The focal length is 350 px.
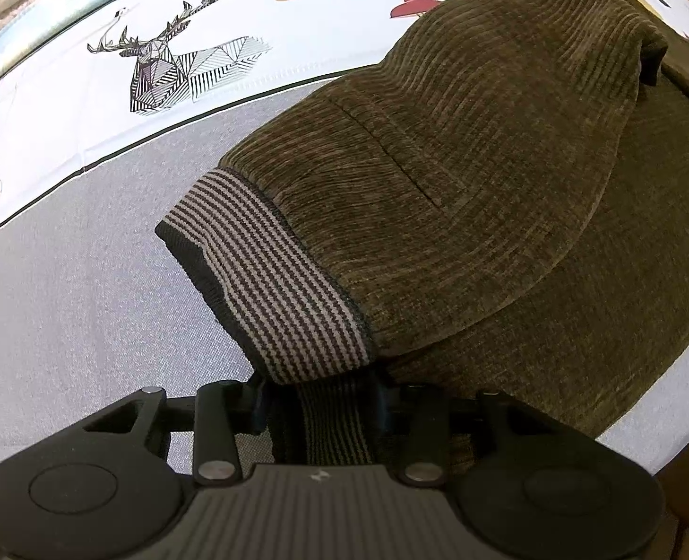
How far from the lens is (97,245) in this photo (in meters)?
0.202

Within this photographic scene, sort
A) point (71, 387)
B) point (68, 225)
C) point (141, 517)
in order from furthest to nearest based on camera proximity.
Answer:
point (68, 225) > point (71, 387) > point (141, 517)

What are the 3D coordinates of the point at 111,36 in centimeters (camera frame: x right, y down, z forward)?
(-26.0, -28.0, 26.2)

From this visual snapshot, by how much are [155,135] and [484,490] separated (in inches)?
10.98

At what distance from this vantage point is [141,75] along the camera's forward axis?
239mm

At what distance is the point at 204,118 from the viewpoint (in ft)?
0.728

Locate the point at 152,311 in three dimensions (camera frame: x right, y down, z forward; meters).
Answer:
(-0.116, 0.019, 0.190)

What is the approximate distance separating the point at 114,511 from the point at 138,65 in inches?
13.79

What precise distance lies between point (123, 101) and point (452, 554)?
34.4cm

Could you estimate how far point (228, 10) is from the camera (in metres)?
0.255

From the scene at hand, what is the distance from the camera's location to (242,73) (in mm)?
231

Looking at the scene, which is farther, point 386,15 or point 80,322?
point 386,15

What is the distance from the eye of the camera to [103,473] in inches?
1.90

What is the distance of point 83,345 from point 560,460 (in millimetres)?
255

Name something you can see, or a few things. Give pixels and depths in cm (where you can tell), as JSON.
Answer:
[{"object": "geometric line-art deer", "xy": [167, 70], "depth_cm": 23.8}, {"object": "white printed cloth", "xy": [72, 84], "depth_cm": 24.6}, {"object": "grey cloth", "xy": [72, 275], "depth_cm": 19.7}, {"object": "striped elastic waistband", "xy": [266, 275]}]

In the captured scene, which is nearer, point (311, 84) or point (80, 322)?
point (80, 322)

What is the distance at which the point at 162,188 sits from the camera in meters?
0.209

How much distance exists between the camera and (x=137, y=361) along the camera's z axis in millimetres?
183
